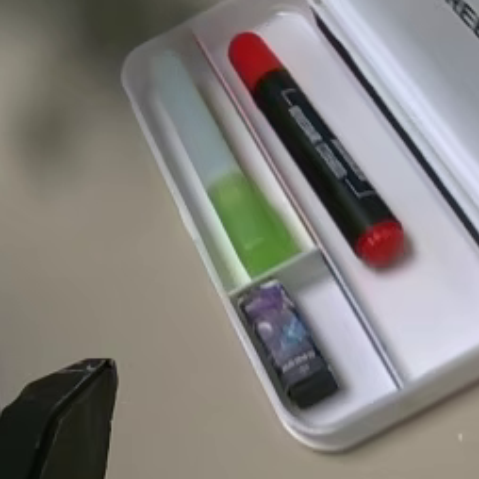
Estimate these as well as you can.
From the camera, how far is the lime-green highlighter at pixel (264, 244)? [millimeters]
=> 254 millimeters.
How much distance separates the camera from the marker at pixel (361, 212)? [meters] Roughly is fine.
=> Close to 0.25 meters.
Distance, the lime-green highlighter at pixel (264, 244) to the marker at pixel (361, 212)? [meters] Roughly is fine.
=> About 0.03 meters, straight-line.
